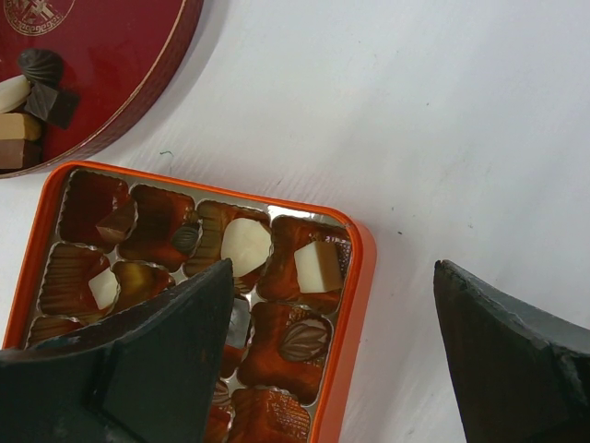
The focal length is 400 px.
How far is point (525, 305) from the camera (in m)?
0.097
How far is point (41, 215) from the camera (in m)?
0.221
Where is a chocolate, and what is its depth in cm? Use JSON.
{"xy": [52, 103], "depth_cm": 27.4}
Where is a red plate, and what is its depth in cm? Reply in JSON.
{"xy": [119, 41], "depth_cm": 28.4}
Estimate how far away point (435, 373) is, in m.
0.220
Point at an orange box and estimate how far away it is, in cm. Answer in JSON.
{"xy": [296, 219], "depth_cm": 21.3}
